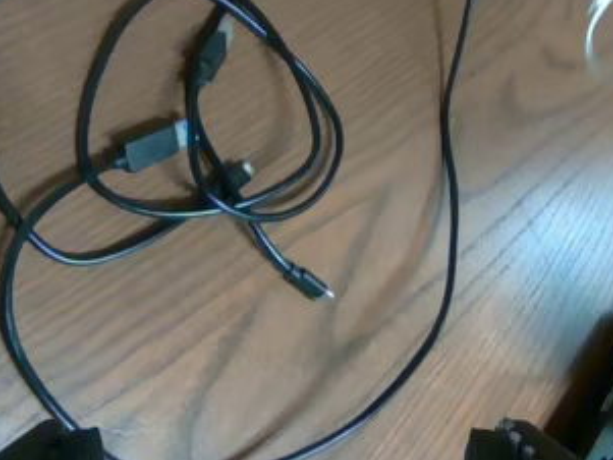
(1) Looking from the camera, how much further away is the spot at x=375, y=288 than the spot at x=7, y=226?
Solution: ~109 mm
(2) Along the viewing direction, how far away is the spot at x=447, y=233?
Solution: ~405 mm
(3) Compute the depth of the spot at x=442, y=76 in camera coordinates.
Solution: ~427 mm
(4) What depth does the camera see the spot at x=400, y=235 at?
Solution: ~381 mm
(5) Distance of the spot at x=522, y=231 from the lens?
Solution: ~450 mm
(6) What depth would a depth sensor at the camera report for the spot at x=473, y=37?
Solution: ~453 mm
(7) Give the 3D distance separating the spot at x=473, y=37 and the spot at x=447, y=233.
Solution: ~144 mm
